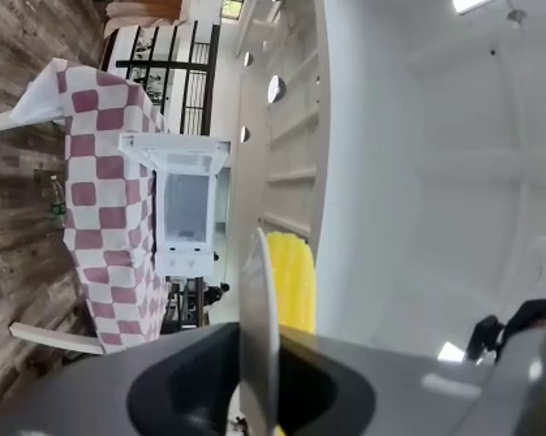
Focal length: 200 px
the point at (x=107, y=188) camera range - 0.42 meters
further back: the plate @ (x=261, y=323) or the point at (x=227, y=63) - the point at (x=227, y=63)
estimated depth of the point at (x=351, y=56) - 1.87 meters
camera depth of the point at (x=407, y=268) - 2.55 meters
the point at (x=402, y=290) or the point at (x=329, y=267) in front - the point at (x=329, y=267)
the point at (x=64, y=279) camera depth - 0.84 meters
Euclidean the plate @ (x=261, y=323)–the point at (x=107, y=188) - 0.57 meters
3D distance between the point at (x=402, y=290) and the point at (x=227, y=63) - 6.78 meters
